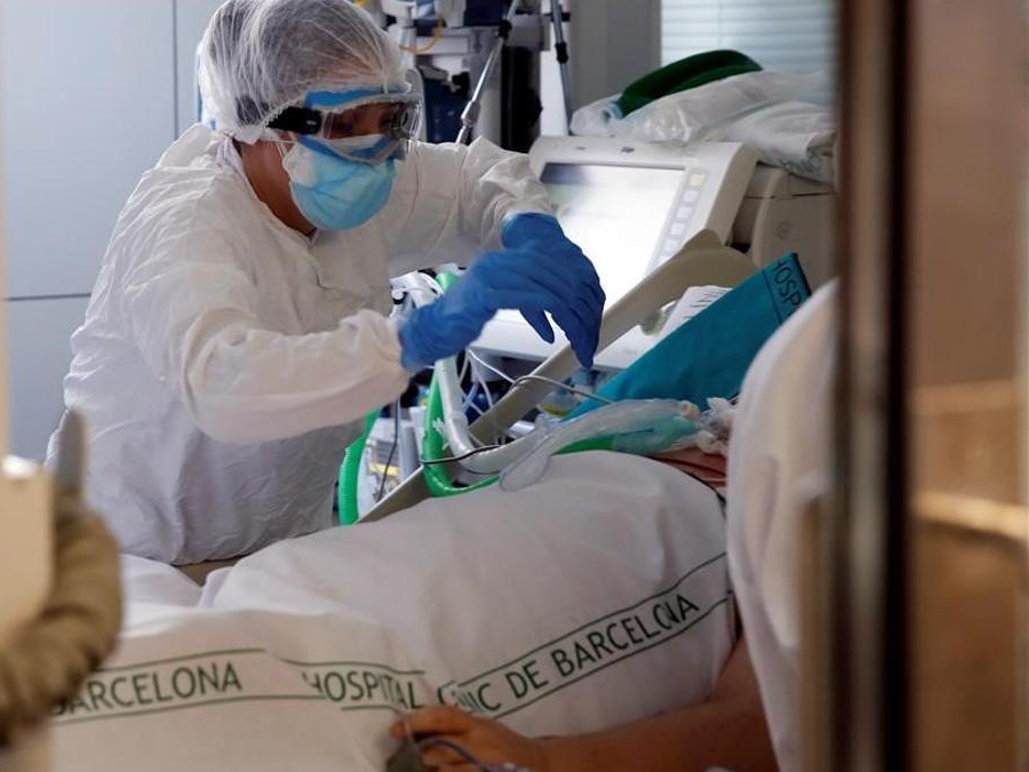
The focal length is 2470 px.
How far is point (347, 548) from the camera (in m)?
2.362
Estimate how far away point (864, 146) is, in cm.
165.0
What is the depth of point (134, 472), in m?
2.792
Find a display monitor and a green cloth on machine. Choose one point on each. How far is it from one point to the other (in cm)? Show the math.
Display monitor: at (625, 219), depth ≈ 342.4 cm
Green cloth on machine: at (684, 77), depth ≈ 360.4 cm
Difference in the image plane ≈ 24.2 cm
Depth difference = 360.4 − 342.4 = 18.0 cm
Straight-line distance = √(difference in the image plane² + depth difference²) = √(24.2² + 18.0²) = 30.2 cm
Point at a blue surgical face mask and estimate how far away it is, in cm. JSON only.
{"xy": [336, 186], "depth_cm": 270.0}
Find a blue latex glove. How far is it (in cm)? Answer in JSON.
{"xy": [512, 287], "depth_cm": 253.5}
